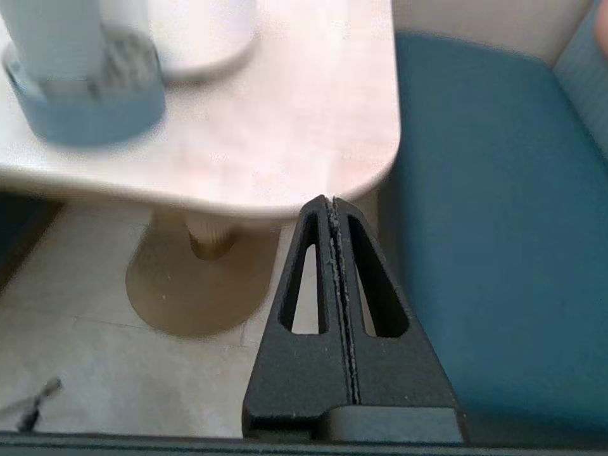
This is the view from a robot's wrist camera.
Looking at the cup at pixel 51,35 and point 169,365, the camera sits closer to the cup at pixel 51,35.
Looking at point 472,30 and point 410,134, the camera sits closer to point 410,134.
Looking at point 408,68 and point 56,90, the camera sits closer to point 56,90.
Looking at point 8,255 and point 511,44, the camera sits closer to point 8,255.
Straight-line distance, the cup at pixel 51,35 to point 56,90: 4 centimeters.
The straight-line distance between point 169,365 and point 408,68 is 96 centimeters.
